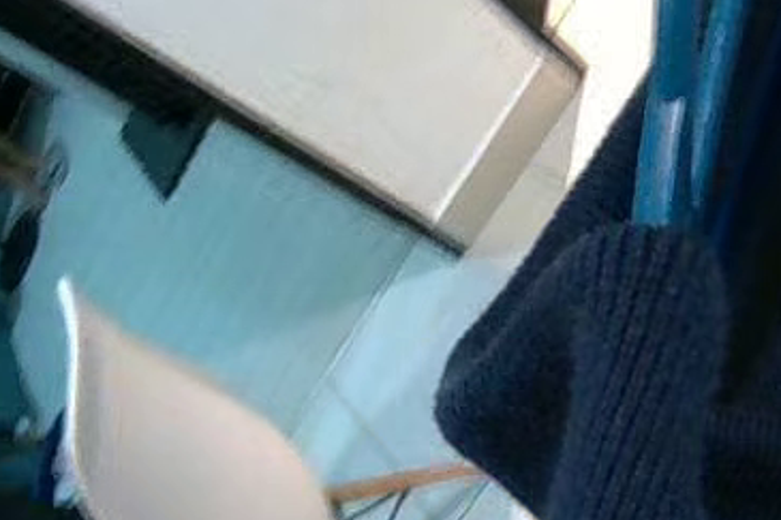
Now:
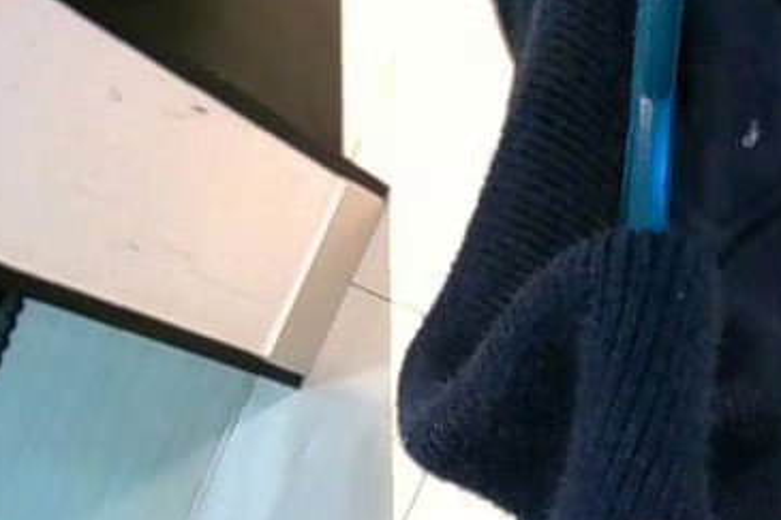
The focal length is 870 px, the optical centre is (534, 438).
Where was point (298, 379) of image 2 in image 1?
[461, 249]
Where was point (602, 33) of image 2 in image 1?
moved
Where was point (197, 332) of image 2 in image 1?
[375, 183]
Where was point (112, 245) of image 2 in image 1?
[310, 80]
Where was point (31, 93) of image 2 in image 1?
out of view
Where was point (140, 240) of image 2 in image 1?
[336, 80]
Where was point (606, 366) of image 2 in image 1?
on the gripper
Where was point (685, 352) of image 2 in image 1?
on the gripper
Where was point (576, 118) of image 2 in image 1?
moved
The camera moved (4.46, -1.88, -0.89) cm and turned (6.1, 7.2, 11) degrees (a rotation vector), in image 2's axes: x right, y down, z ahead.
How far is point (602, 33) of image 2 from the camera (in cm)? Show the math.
Same point in image 1: it moved, so can't triangulate
Estimated depth ≈ 9.2 cm
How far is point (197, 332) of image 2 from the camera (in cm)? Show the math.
Same point in image 1: (375, 183)
Lens distortion: small
With the camera's turn undone = (375, 183) rotated by (-6.1, -7.2, -11) degrees = (226, 319)
Disparity in x = 226 - 197 = 29 px
Pixels from centre = 226 - 534 = -308 px
Depth = (focal length · move right - pixels from centre · move ahead) / disparity = (870 · 4.46 - (-308) · (-0.89)) / 29 = (3880.2 - 274.12) / 29 = 3606.08 / 29 = 124.3 cm
